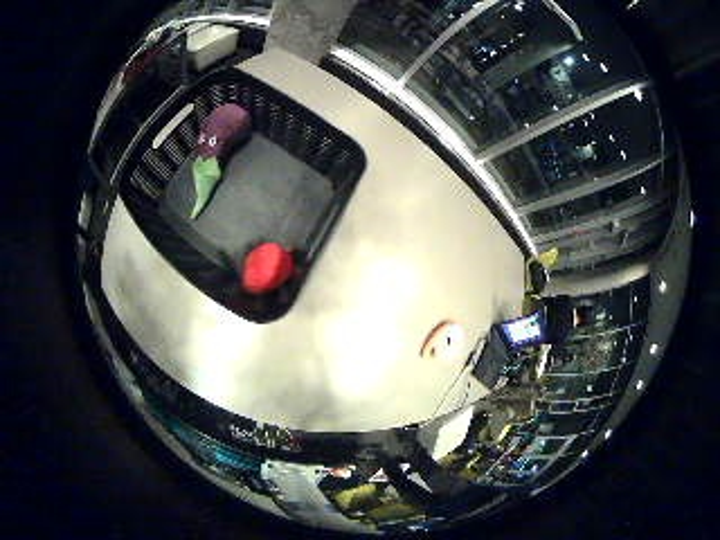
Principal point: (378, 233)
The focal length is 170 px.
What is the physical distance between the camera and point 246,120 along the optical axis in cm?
23.8

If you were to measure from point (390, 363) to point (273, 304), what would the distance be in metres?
0.32

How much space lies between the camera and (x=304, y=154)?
31.6 centimetres

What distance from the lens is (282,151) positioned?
1.041ft

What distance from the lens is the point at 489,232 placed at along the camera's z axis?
747 millimetres

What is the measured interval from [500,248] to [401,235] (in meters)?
0.69

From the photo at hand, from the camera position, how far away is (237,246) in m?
0.24

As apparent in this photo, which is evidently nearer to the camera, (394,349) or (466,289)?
(394,349)

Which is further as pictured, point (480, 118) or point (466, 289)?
point (480, 118)

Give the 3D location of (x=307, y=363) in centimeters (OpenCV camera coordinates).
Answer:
(-14.6, 26.7, 25.1)

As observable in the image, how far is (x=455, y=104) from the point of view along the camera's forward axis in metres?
1.48

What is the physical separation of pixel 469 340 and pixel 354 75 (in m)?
1.99

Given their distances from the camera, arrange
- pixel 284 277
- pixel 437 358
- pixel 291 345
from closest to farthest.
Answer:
pixel 284 277
pixel 291 345
pixel 437 358

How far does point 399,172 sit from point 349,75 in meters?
1.63

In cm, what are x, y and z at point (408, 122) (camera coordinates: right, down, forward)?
(31.9, -125.4, 183.7)

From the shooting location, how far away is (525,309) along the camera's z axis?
1.32m

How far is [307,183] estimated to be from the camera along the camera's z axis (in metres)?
0.34

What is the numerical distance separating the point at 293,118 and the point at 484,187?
7.001ft

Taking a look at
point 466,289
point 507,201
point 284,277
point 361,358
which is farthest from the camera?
point 507,201

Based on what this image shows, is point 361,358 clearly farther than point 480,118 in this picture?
No

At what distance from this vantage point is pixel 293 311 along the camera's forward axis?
270 mm

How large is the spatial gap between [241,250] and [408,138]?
594mm

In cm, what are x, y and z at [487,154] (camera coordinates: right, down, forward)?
(125.3, -85.7, 171.2)
